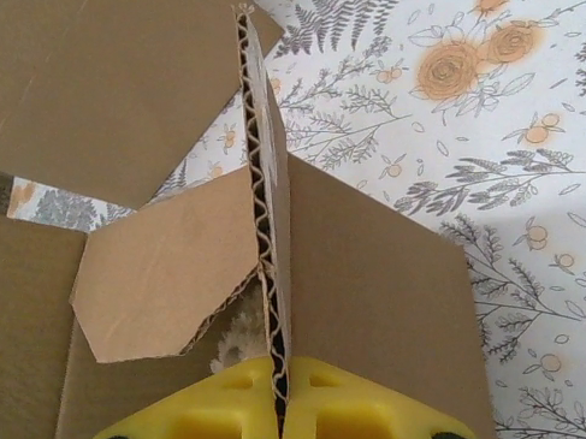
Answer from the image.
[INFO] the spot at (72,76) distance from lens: 34.1 cm
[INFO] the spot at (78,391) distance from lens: 22.0 cm
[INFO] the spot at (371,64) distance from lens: 36.3 cm
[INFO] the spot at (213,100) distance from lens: 43.2 cm
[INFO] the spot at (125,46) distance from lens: 34.9 cm
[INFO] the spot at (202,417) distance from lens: 7.2 cm
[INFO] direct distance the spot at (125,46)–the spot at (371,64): 18.9 cm
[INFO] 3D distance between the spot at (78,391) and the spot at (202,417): 17.9 cm
